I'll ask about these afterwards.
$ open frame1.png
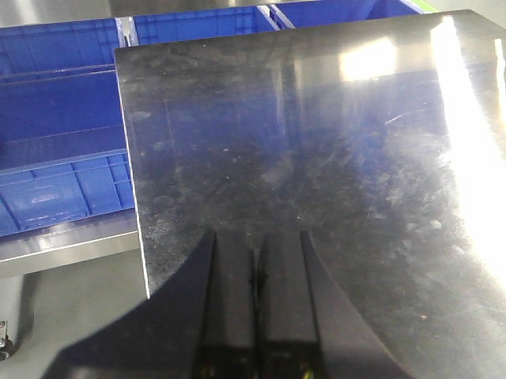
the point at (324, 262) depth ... 29.7 centimetres
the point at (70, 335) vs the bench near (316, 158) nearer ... The bench near (316, 158)
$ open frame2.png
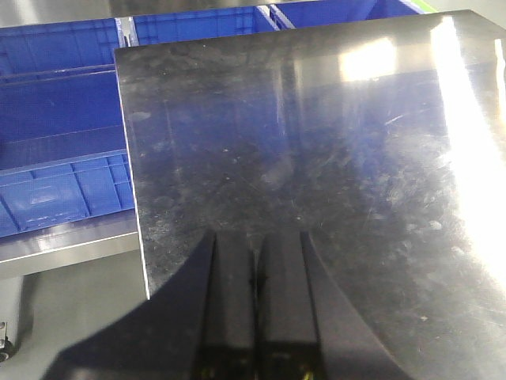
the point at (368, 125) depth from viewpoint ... 42.1 centimetres
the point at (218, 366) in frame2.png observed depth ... 7.3 centimetres
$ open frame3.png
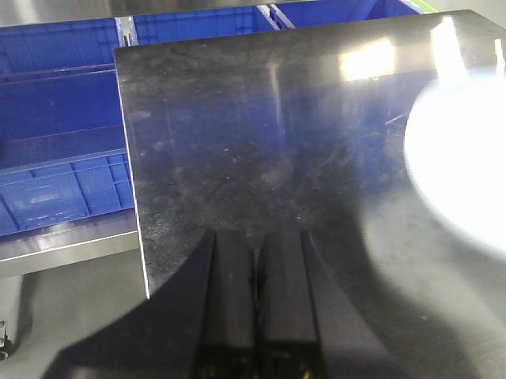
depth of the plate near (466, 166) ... 34.3 centimetres
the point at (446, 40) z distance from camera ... 55.3 centimetres
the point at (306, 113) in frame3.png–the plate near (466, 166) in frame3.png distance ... 16.3 centimetres
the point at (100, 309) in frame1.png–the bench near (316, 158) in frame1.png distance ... 104.5 centimetres
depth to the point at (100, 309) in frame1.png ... 119.5 centimetres
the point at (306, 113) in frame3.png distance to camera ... 43.1 centimetres
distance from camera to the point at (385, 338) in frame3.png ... 25.3 centimetres
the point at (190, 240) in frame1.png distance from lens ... 30.6 centimetres
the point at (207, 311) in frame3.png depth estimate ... 8.1 centimetres
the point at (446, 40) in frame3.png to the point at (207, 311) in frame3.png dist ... 59.5 centimetres
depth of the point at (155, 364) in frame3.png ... 6.2 centimetres
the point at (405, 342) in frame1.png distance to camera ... 25.3 centimetres
